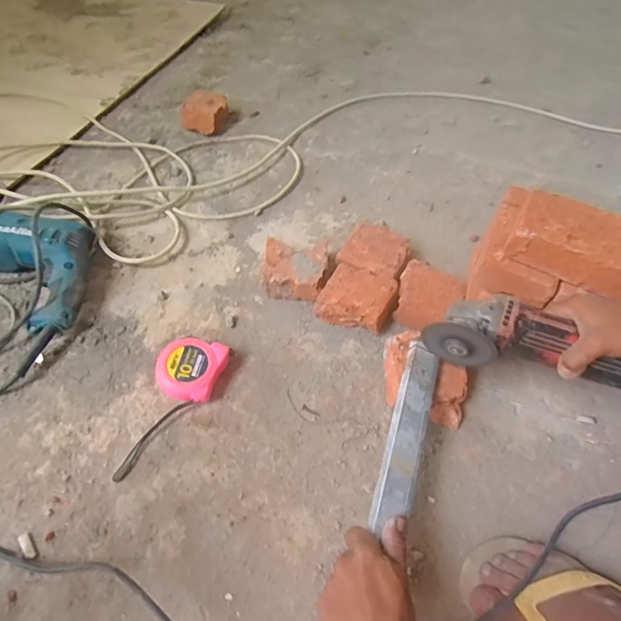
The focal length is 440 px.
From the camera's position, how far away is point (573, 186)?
907mm

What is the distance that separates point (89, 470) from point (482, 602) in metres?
0.476

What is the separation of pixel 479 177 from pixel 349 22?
0.761m

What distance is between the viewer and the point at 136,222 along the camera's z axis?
0.799m

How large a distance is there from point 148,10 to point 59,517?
4.529ft

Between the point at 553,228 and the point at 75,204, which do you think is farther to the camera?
the point at 75,204

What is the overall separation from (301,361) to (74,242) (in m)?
0.411

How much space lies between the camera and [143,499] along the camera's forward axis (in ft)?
1.725

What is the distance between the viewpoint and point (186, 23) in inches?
49.14

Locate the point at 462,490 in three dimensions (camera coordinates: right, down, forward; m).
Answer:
(0.193, 0.228, 0.553)

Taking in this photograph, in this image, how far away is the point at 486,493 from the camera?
55.4cm

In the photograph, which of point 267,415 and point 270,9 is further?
point 270,9

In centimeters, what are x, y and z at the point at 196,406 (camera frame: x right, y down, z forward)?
(-15.5, 13.1, 59.6)

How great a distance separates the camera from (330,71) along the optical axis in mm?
1165

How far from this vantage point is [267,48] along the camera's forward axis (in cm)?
122.2

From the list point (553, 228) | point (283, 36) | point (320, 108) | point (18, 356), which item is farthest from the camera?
point (283, 36)

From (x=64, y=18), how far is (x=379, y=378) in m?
1.289

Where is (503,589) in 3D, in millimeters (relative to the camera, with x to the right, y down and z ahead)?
(206, 298, 467)

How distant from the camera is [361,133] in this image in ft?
3.230

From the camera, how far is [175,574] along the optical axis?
0.480 m

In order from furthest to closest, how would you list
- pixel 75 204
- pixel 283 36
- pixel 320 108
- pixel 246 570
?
pixel 283 36
pixel 320 108
pixel 75 204
pixel 246 570

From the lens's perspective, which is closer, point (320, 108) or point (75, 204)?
point (75, 204)

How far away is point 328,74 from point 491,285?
2.727 ft
